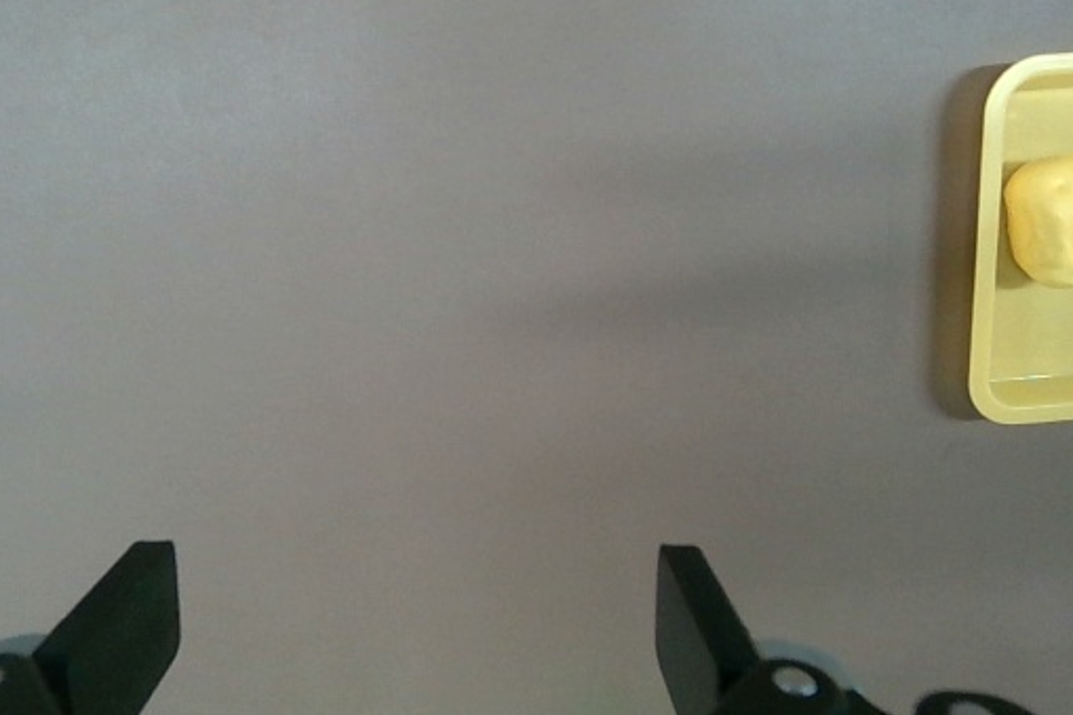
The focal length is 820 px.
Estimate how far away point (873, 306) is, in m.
0.59
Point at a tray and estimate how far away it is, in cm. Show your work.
Location: (1050, 349)
Edges: (1054, 55), (1054, 420)
Span in pixels = 420 − 55 = 365 px
True span ≈ 26.1 cm
Distance from the camera = focal length × true span / span in pixels = 820 × 26.1 / 365 = 58.6 cm
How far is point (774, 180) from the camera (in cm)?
57.6
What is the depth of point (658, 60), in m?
0.56
